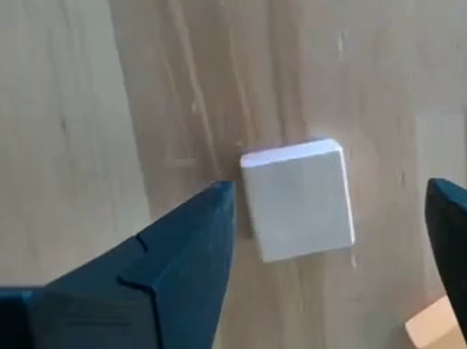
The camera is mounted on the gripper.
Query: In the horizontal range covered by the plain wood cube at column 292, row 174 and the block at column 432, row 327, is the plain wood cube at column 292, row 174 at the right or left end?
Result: Left.
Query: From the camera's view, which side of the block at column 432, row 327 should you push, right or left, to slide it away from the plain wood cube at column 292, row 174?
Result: Left.
